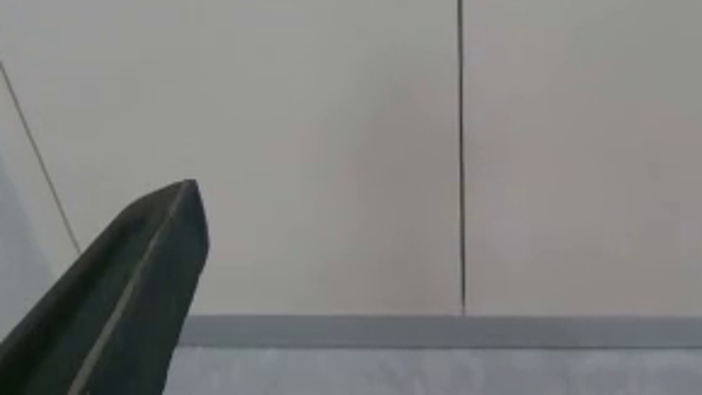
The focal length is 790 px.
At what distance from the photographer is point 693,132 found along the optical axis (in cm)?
71.8

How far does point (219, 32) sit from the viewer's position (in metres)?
0.715

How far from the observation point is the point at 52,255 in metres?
0.901

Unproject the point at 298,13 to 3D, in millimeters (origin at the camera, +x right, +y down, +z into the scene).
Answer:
(-42, -156, 694)

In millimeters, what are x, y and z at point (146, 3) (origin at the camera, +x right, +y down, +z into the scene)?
(-171, -163, 707)

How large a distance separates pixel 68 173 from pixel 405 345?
0.447 meters

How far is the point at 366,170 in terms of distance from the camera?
79.1cm

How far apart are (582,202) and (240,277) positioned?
1.250ft

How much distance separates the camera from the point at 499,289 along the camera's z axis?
877mm

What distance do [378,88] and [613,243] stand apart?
0.303 metres

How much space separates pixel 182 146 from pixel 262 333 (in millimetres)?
329

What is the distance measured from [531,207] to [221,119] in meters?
0.316

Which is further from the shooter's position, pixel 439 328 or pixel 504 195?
pixel 439 328

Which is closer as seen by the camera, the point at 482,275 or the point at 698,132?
the point at 698,132

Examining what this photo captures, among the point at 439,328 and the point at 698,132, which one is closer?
the point at 698,132

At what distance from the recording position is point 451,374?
0.982 metres

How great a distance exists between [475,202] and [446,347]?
0.925ft

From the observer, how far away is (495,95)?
0.722m

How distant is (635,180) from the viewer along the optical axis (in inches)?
29.92

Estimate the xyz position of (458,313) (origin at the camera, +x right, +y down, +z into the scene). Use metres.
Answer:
(0.126, 0.135, 0.907)

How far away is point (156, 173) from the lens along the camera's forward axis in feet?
2.674
